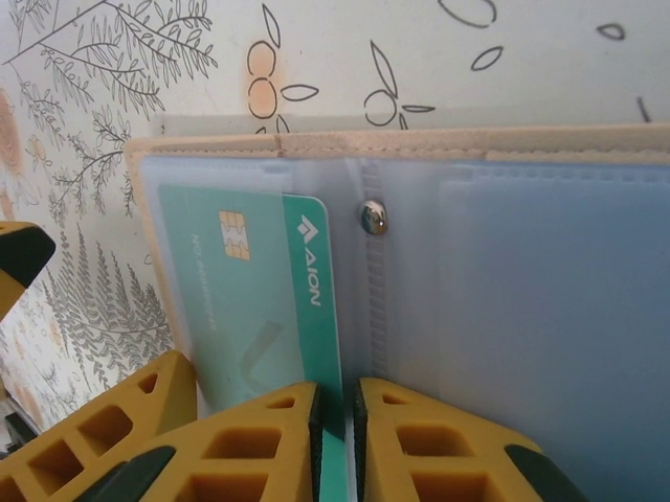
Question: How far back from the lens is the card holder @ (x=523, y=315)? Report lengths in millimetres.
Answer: 68 millimetres

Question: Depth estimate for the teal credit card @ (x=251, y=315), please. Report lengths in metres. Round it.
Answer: 0.10 metres

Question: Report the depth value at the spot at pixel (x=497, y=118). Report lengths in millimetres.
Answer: 64 millimetres

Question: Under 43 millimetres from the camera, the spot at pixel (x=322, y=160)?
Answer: No

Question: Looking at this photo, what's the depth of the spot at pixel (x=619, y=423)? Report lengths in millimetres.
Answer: 65 millimetres

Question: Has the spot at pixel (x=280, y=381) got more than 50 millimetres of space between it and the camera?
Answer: Yes

